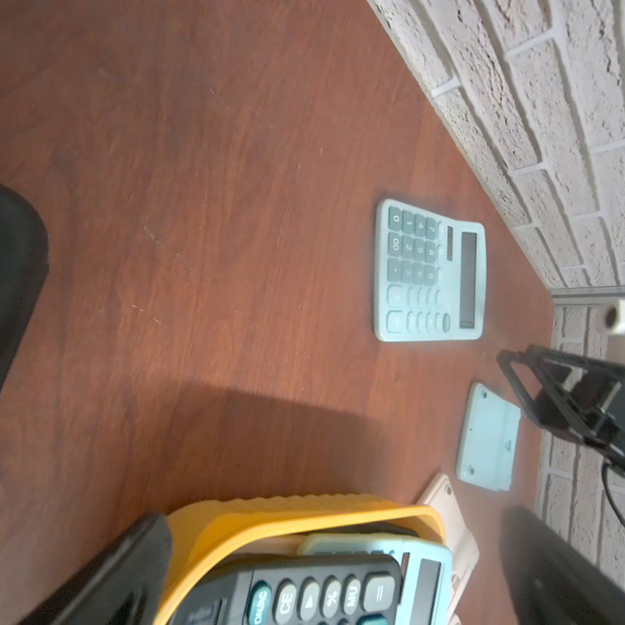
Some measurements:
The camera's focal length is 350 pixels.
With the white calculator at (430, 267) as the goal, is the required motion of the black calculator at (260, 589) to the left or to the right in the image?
right
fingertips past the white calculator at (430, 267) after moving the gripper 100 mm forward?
no
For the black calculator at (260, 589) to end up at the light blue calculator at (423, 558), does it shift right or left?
right
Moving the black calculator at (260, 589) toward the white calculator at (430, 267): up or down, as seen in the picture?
up
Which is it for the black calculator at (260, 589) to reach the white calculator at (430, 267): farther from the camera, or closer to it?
farther
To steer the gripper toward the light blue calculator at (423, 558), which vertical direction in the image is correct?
down
